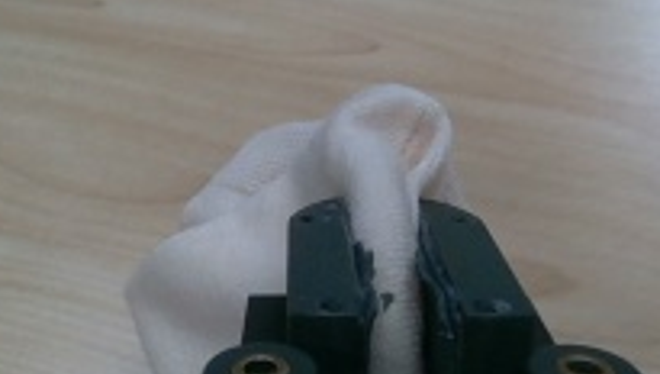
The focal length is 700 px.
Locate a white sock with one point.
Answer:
(352, 182)

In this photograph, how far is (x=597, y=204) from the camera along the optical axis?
0.551ft

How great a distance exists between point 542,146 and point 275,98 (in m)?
0.075

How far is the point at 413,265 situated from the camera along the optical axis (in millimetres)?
92

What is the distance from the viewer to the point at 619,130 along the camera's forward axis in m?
0.181

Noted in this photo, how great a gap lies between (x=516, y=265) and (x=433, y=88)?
6.0 cm

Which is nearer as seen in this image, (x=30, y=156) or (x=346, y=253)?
(x=346, y=253)

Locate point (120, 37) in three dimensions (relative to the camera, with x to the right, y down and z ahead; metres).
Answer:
(-0.068, -0.048, 0.228)

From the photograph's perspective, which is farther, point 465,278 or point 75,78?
point 75,78

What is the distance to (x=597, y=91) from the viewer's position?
190mm

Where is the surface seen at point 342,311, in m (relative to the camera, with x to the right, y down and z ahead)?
(0.001, 0.014, 0.077)

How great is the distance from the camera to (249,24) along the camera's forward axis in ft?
0.734

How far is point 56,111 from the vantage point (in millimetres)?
211

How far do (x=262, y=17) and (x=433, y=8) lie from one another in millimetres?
54

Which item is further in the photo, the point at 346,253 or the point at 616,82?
the point at 616,82

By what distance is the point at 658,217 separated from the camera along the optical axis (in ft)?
0.538

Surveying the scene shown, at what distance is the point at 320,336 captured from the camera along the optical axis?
0.251 ft

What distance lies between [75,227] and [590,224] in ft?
0.425
